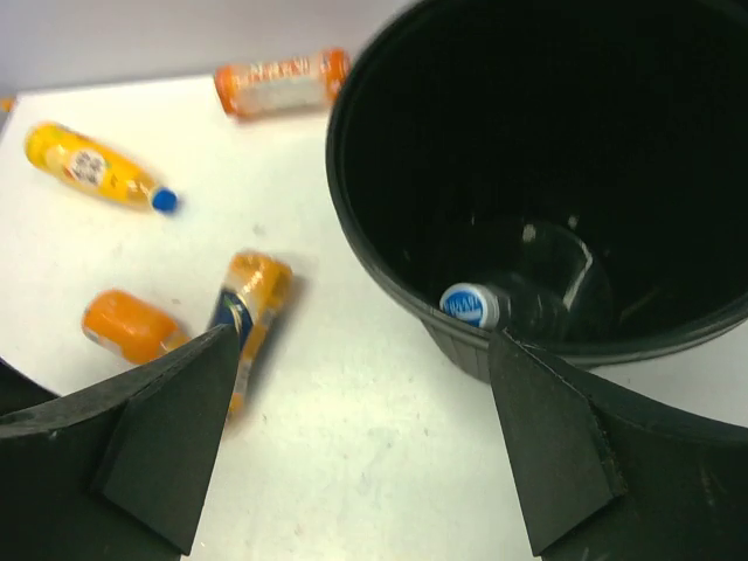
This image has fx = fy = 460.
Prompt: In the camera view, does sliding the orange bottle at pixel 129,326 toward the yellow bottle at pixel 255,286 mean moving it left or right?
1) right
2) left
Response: 1

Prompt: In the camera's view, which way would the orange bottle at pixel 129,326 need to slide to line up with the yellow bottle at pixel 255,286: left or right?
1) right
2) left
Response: 1

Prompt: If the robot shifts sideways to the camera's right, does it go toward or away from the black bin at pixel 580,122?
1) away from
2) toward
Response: 2

